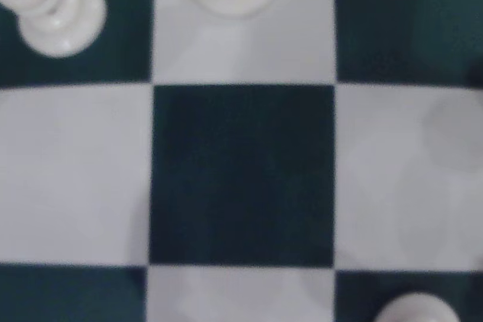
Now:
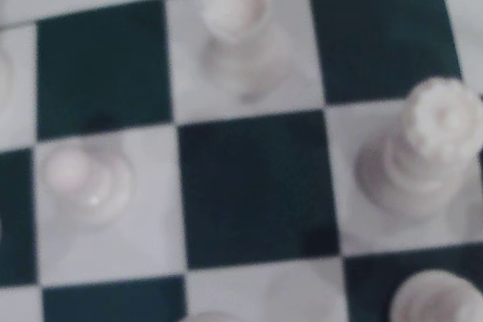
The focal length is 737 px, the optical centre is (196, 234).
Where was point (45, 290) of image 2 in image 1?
[158, 89]
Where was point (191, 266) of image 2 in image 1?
[341, 77]
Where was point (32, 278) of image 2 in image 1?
[143, 74]
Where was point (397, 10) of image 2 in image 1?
out of view
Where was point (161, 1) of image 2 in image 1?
out of view
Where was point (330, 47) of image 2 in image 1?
out of view
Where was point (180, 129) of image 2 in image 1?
out of view
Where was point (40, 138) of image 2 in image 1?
out of view
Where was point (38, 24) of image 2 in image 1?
out of view
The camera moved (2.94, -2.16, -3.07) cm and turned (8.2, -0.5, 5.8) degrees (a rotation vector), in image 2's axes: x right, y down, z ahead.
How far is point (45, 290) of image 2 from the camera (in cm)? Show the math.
Match in image 1: (158, 89)
Lens distortion: small
Corrected for the turn = (158, 89) rotated by (-8.2, 0.5, -5.8) degrees = (156, 200)
Shift in x = 156 - 45 = 111 px
Pixels from centre = 156 - 196 = -40 px
Depth = (focal length · move right - pixels from centre · move ahead) / shift = (737 · 2.94 - (-40) · (-3.07)) / 111 = (2166.78 - 122.8) / 111 = 2043.98 / 111 = 18.4 cm
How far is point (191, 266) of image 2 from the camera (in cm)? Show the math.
Match in image 1: (341, 77)
Lens distortion: too large to triangulate
Depth ≈ 17.6 cm
